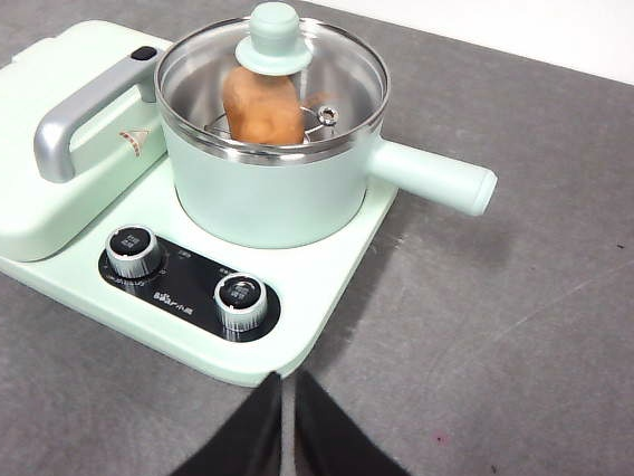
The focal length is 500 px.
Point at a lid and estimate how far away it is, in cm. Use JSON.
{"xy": [342, 86], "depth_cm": 38.2}
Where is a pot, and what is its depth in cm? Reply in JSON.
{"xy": [252, 194], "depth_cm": 33.0}
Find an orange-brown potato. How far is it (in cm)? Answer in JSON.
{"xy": [260, 103], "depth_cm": 34.3}
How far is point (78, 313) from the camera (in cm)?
39.8
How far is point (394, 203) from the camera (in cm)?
48.8
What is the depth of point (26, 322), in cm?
39.1
